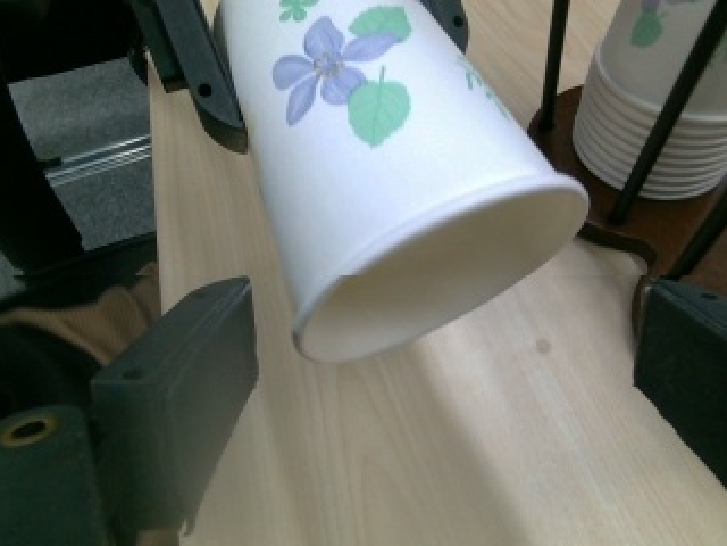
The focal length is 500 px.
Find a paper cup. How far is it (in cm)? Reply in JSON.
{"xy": [423, 208], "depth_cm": 7.6}
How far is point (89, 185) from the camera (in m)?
1.148
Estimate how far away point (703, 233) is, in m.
0.166
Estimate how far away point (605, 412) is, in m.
0.181
